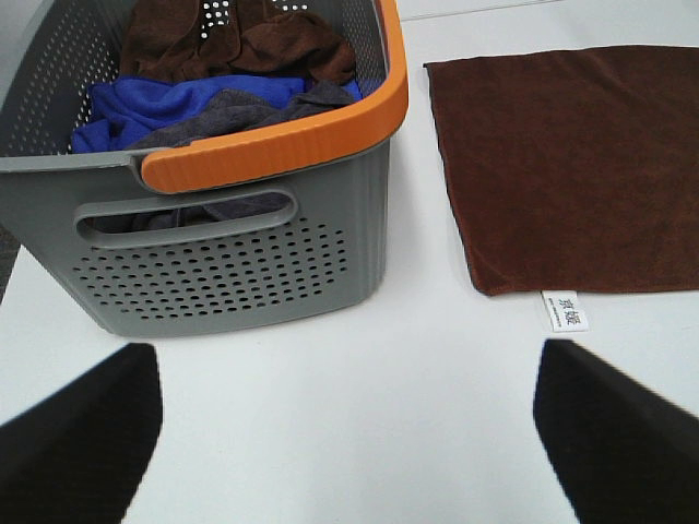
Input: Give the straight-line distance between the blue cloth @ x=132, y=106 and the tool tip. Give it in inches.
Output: The gap is 16.3 inches.
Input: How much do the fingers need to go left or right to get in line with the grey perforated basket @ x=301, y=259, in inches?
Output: For the grey perforated basket @ x=301, y=259: 1.1 inches left.
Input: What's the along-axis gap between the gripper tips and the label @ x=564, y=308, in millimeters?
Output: Roughly 260 millimeters ahead of the tips.
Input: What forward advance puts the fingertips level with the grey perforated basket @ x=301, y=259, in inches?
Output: 8.9 inches.
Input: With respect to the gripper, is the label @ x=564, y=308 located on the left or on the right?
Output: Right!
